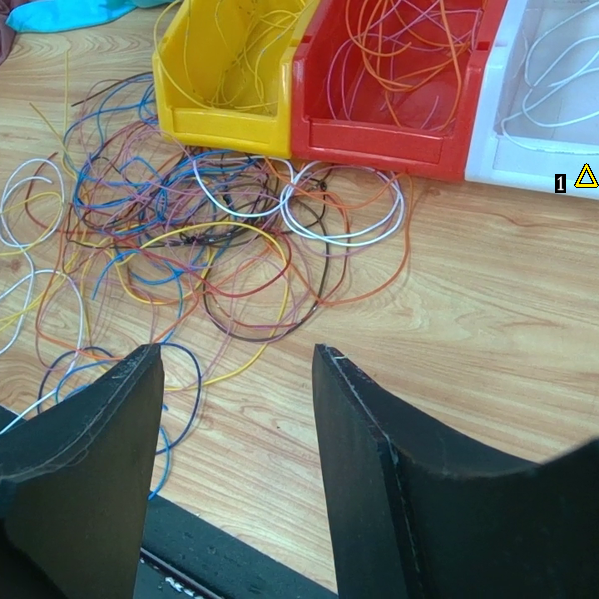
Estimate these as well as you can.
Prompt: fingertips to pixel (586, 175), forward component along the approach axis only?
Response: Approx. 162 millimeters

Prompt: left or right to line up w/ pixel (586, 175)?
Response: Right

